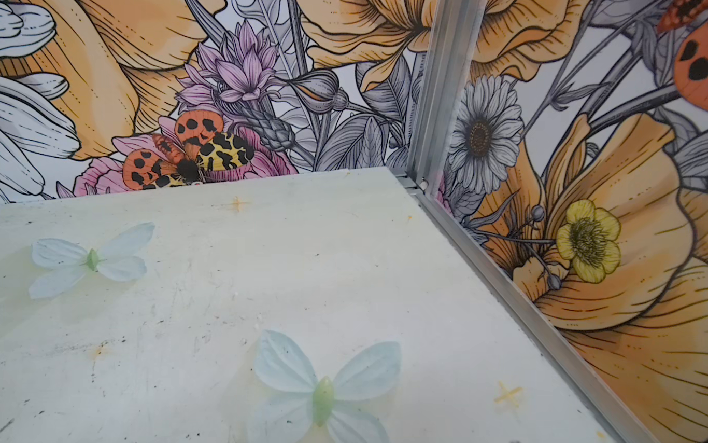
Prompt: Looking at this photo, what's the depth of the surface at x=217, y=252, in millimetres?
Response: around 319 millimetres

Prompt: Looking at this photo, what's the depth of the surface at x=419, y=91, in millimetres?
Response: around 474 millimetres

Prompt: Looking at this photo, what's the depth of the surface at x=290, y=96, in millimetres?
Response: around 422 millimetres

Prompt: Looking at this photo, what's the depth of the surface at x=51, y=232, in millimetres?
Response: around 320 millimetres

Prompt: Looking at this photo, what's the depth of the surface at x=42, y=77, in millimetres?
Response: around 330 millimetres

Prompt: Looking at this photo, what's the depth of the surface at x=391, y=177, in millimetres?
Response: around 455 millimetres

